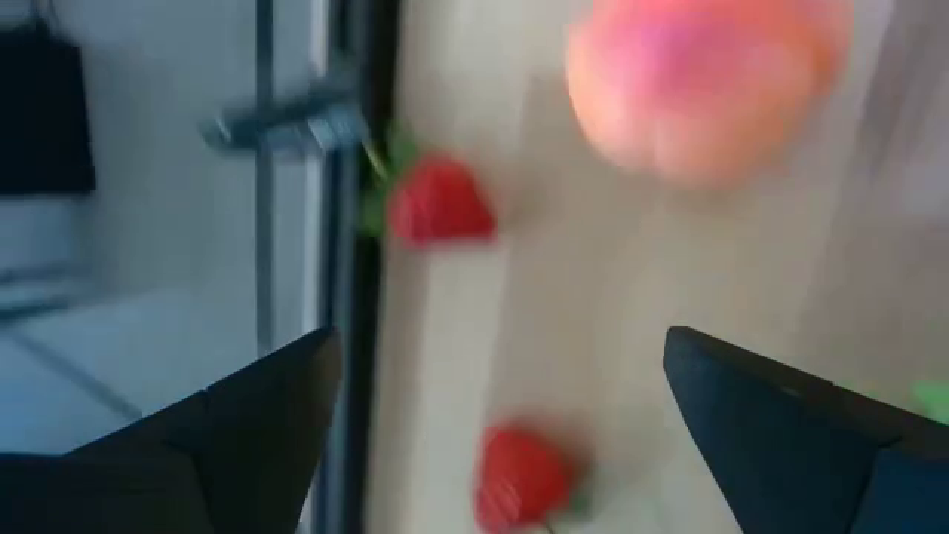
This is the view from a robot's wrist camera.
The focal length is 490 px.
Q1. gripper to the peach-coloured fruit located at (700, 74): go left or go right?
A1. It's right for the peach-coloured fruit located at (700, 74).

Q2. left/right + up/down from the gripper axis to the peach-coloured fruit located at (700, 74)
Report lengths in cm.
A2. You'd move 3 centimetres right and 6 centimetres up.

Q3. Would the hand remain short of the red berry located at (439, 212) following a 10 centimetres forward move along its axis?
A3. No.

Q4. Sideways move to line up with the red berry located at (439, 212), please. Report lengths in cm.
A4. Best guess: 2 centimetres left.

